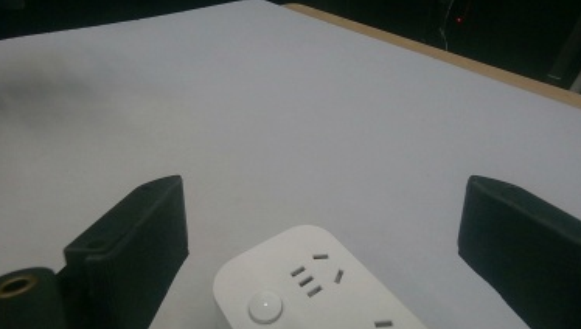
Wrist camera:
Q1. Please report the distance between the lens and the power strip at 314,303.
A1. 14.8 centimetres.

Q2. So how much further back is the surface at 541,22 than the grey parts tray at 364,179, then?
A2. Not in frame.

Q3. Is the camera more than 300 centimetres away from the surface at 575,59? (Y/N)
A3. N.

